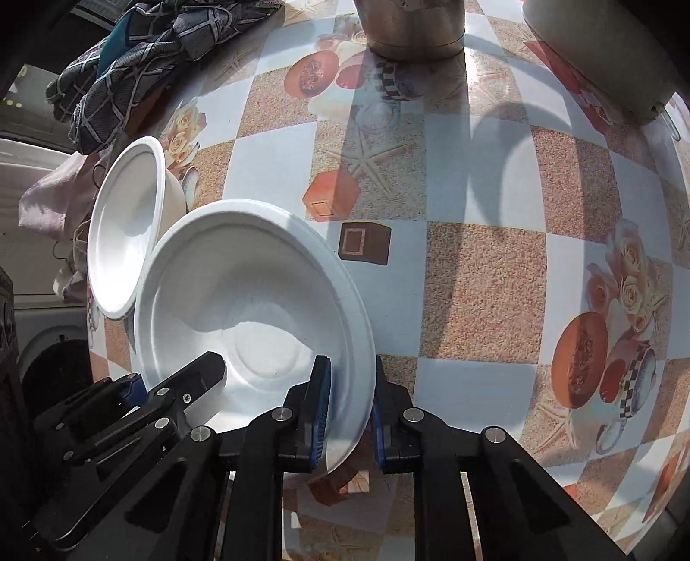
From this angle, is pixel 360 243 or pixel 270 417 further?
pixel 360 243

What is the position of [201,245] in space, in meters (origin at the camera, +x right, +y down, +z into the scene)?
(-0.073, -0.024, 0.118)

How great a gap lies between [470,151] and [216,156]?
0.529ft

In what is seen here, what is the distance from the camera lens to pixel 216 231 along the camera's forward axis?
11.3 cm

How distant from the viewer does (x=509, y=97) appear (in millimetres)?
102

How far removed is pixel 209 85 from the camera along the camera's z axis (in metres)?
0.157

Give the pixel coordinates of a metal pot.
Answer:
(410, 26)

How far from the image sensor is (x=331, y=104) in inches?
5.14

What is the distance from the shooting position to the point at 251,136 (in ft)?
0.474

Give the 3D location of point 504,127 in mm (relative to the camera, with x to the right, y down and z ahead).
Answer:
(87, -91, 106)

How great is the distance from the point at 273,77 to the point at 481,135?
0.148 metres

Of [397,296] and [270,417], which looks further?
[397,296]

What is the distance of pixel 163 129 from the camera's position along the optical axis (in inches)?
6.75

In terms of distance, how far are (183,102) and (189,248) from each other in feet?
0.590

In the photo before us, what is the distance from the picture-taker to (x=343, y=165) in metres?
0.131

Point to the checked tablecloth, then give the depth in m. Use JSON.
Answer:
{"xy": [482, 281], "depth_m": 0.114}

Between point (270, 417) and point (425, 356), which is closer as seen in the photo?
point (270, 417)

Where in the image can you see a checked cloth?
(142, 47)

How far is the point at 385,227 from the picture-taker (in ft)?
0.411

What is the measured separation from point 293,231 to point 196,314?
0.084m
